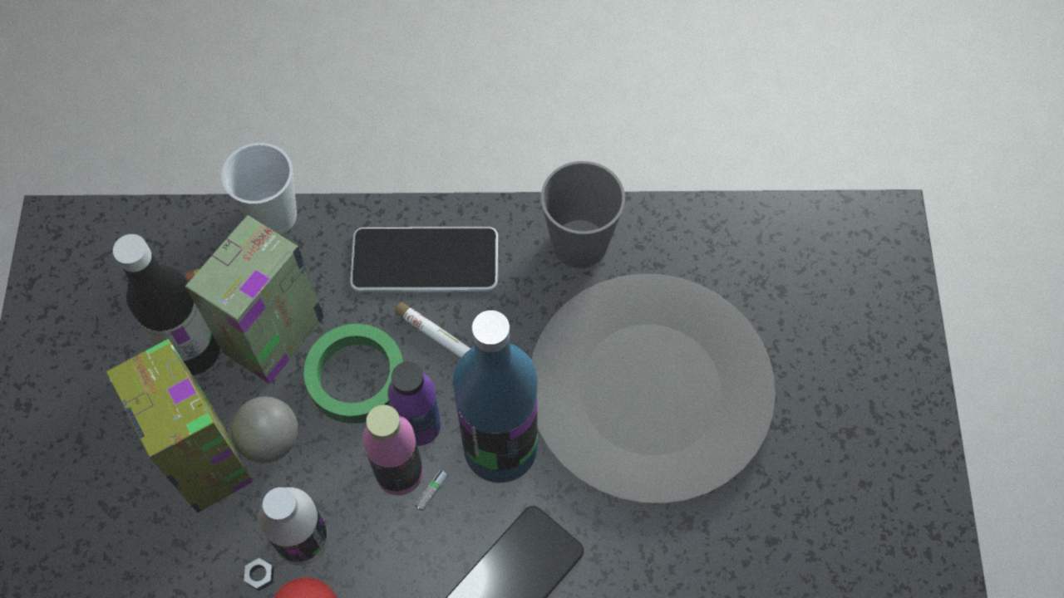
Depth reading at the bottle seen at 165,305, in m? Number only.
1.21
Find out if the phone seen at 425,259 is farther than 0.94m from the camera
Reply YES or NO.
YES
At what distance from the camera does point 935,355 appear, in m? Number only.
1.35
From where the camera is, is point 348,21 the more distant one compared to point 583,304? Reply YES or NO.
YES
